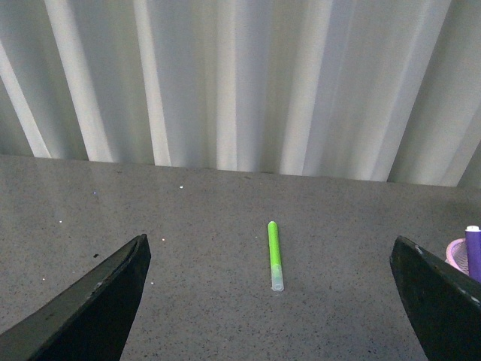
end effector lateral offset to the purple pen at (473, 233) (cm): right by 26.9
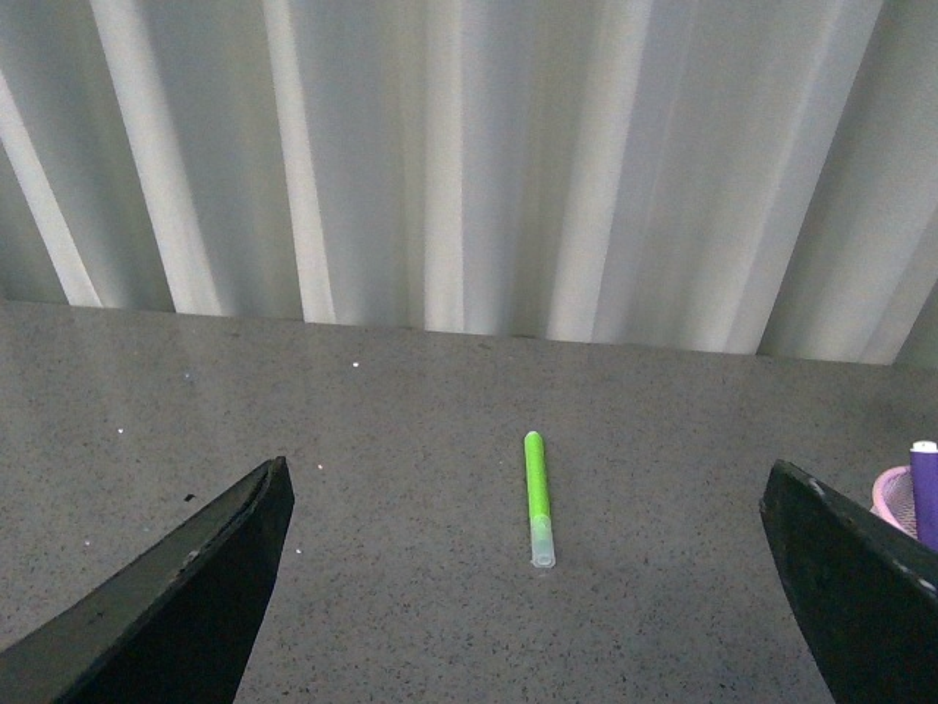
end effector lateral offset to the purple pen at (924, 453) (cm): right by 26.8
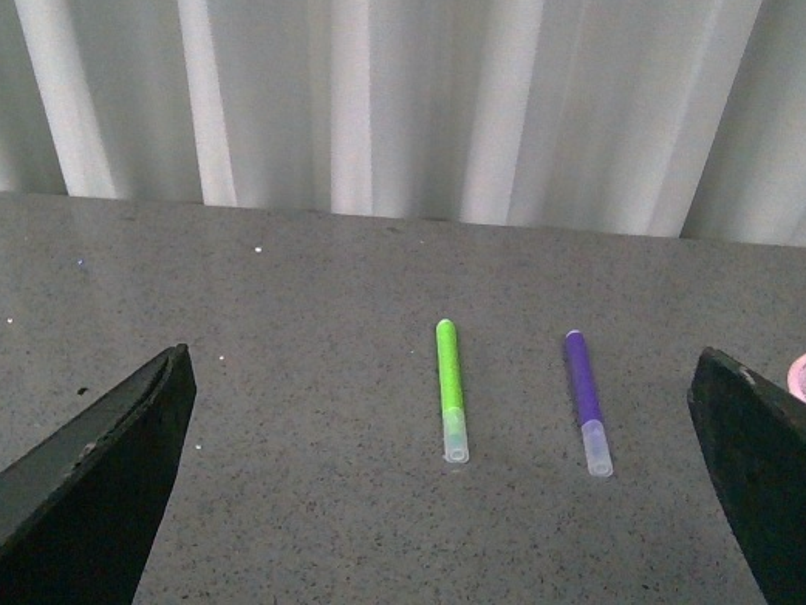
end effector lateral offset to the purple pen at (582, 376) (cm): right by 14.6
